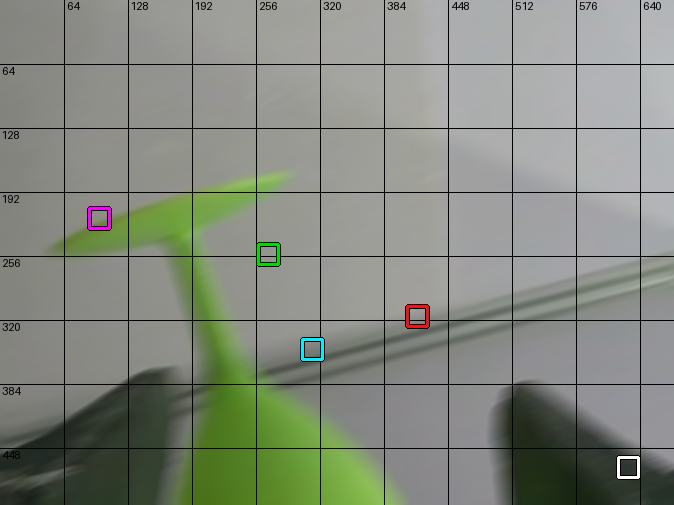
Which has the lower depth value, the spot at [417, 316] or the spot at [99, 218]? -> the spot at [99, 218]
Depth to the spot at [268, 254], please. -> 72.5 centimeters
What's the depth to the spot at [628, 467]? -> 9.7 centimeters
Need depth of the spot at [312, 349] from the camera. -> 92.1 centimeters
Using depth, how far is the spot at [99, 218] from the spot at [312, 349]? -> 36.5 centimeters
